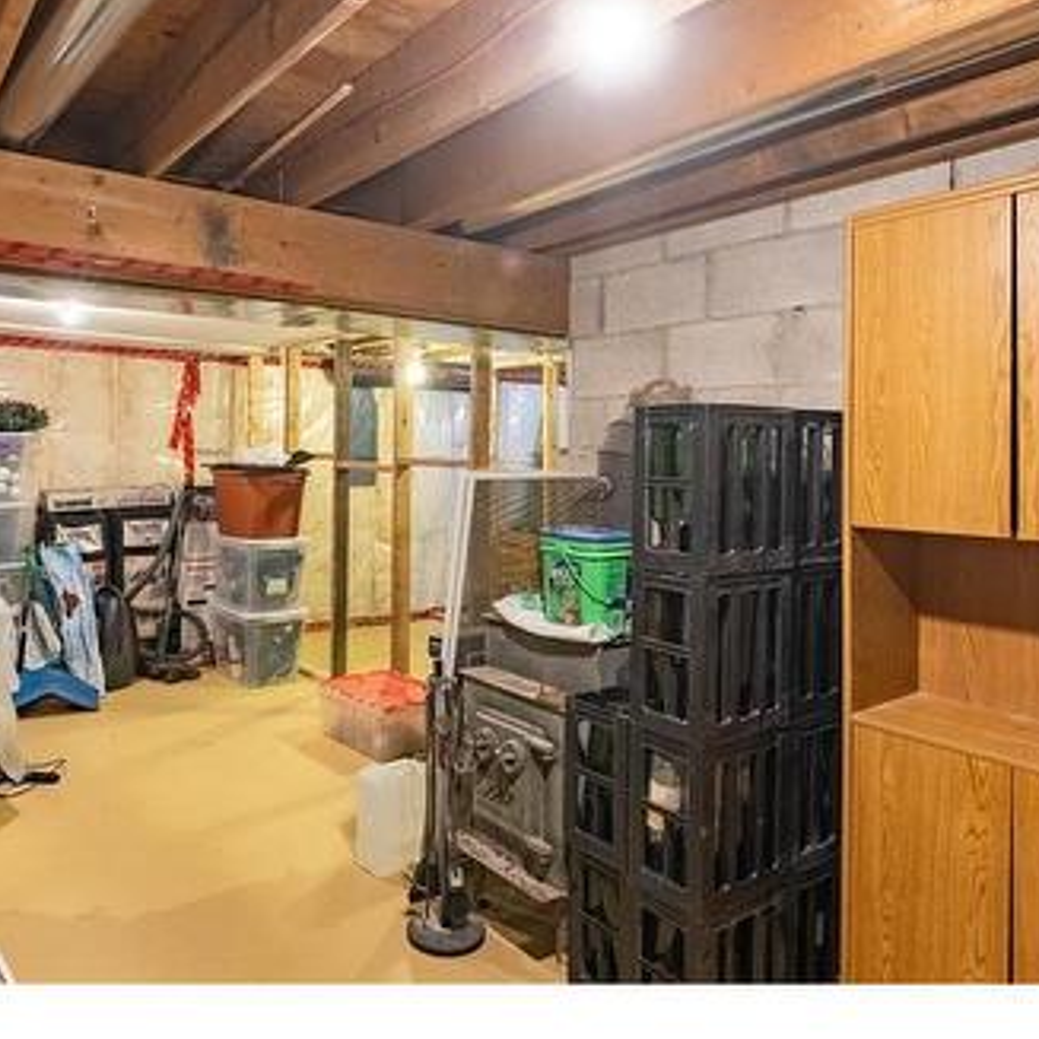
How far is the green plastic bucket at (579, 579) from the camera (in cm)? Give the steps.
Edge pixels: (585, 525), (585, 625)
True size: about 28.0 cm
Size in the image = 625 - 525 = 100 px
Focal length: about 840 px
Depth = focal length * true size / size in the image = 840 * 28.0 / 100 = 235.2 cm
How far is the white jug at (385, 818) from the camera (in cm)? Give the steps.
Edge pixels: (393, 760), (388, 878)
True size: about 39.3 cm
Size in the image = sqrt((393 - 388)^2 + (878 - 760)^2) = 118 px
Depth = focal length * true size / size in the image = 840 * 39.3 / 118 = 279.8 cm
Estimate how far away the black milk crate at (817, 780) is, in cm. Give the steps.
Edge pixels: (815, 722), (815, 853)
True size: about 33.3 cm
Size in the image = 853 - 722 = 131 px
Depth = focal length * true size / size in the image = 840 * 33.3 / 131 = 213.5 cm
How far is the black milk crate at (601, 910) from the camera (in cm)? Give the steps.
Edge pixels: (594, 855), (594, 982)
True size: about 32.1 cm
Size in the image = 982 - 855 = 127 px
Depth = focal length * true size / size in the image = 840 * 32.1 / 127 = 212.3 cm
